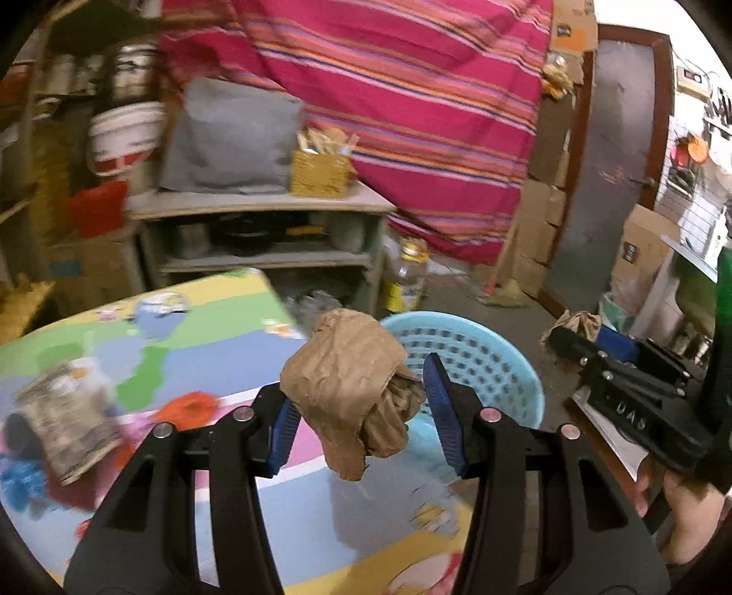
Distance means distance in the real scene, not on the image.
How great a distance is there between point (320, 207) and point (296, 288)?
410 millimetres

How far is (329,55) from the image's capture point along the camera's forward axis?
766 mm

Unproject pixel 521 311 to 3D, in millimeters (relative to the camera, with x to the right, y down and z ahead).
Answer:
(892, 113, 1448)

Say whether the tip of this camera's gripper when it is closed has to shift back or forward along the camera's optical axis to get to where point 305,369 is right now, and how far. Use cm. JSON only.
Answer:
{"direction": "back", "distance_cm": 4.1}

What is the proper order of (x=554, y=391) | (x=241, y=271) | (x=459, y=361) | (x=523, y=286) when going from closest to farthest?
(x=459, y=361) < (x=241, y=271) < (x=554, y=391) < (x=523, y=286)

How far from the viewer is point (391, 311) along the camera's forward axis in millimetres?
1225

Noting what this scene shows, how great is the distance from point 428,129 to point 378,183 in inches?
12.90

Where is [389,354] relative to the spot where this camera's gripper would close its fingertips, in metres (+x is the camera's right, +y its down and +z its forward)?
(0.008, -0.013, -0.034)

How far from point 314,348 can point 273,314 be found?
32.8 cm

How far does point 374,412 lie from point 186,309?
0.411m

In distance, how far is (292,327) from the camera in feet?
1.261

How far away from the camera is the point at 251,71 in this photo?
0.739m

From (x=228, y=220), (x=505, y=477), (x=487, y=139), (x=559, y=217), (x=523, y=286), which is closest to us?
(x=505, y=477)

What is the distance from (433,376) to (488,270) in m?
1.668

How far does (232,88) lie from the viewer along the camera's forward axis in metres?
0.599

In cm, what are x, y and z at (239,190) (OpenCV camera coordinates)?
(-37.1, -29.5, 73.4)

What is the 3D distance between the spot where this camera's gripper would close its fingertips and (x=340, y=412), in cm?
5.0

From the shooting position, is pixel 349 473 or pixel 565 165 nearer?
pixel 349 473

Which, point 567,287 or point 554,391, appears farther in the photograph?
point 567,287

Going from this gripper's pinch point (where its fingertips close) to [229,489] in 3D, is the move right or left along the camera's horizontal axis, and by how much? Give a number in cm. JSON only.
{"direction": "left", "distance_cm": 3.0}

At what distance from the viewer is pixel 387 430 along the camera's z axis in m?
0.087

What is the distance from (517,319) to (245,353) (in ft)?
4.716

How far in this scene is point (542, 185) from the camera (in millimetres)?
1345

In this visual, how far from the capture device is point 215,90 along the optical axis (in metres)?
0.591

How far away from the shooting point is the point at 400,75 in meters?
0.892

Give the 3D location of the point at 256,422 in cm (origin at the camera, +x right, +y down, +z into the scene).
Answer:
(-3.2, 3.8, 7.2)

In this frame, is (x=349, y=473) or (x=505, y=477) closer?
(x=505, y=477)
